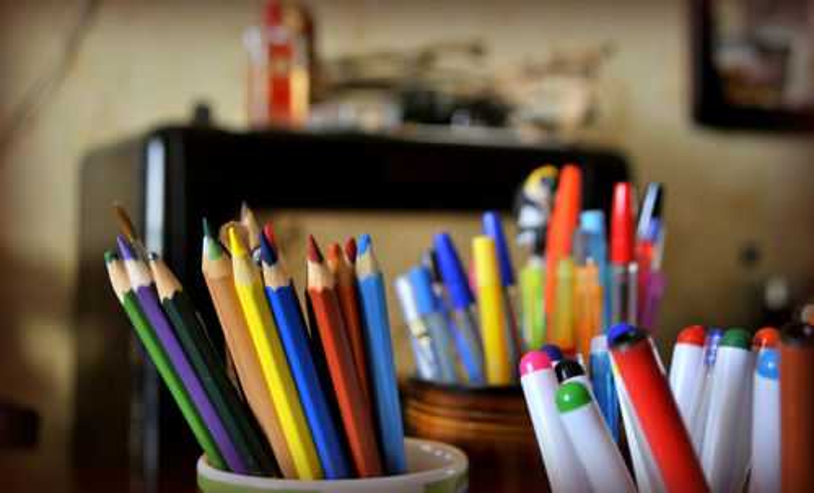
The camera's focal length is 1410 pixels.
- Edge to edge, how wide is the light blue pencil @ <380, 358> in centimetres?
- 0.7 centimetres
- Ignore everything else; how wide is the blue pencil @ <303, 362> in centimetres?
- 0.7 centimetres
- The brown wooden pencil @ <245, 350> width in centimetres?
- 0.7 centimetres
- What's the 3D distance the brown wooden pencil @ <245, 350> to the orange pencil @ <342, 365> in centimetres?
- 2.9 centimetres
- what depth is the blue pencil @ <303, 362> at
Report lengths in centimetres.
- 41.6 centimetres
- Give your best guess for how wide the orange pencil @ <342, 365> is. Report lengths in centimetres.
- 0.7 centimetres
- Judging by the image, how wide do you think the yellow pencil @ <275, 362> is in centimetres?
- 0.7 centimetres
